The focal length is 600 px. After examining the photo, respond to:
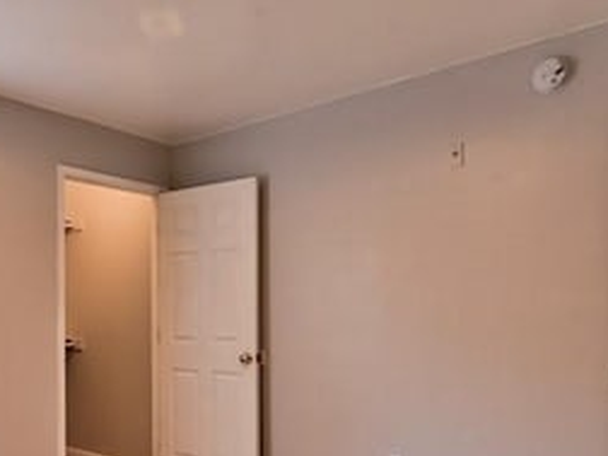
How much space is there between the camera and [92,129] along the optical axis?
12.2ft

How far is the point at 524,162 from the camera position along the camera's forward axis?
3.02 m

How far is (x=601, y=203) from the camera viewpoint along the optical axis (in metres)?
2.83

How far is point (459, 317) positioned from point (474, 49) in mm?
1247

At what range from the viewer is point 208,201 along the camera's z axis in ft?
12.8

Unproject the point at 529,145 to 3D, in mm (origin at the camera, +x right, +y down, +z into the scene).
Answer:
(971, -332, 3021)

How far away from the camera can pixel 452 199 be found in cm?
318

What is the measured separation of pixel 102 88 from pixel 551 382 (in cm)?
264

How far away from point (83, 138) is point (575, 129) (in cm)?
261

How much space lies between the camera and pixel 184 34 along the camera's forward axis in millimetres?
2720

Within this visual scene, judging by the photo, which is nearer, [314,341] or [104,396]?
[314,341]

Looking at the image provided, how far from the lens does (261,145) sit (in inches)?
153

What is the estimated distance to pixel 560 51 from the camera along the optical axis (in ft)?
9.85

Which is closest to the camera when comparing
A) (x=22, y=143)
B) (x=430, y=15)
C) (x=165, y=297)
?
(x=430, y=15)

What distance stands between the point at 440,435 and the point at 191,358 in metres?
1.66

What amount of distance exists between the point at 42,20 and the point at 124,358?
2722 millimetres

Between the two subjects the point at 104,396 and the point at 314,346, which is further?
the point at 104,396

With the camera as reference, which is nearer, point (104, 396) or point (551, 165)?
point (551, 165)

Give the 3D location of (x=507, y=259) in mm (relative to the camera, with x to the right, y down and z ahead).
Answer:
(906, 179, 3004)

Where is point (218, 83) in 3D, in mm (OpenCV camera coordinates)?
(-491, -743, 3301)

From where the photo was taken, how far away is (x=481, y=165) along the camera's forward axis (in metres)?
3.13

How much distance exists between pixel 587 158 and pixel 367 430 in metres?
1.66

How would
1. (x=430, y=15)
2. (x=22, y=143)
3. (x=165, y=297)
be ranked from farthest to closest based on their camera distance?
1. (x=165, y=297)
2. (x=22, y=143)
3. (x=430, y=15)
